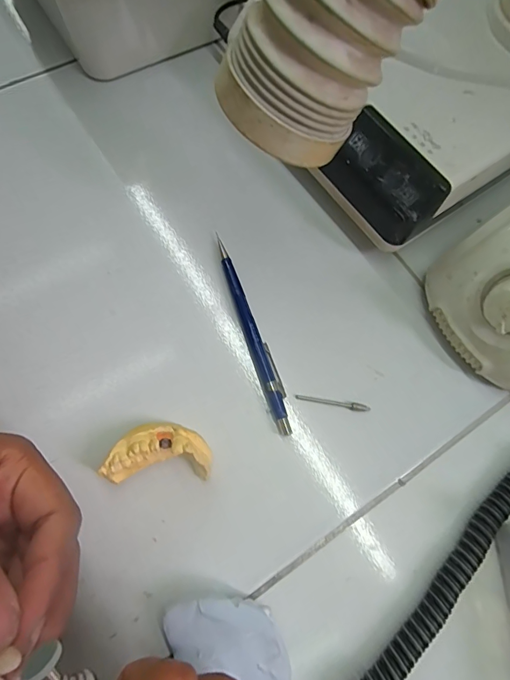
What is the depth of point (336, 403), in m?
0.241
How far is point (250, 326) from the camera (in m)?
0.247
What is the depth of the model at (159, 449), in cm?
22.0
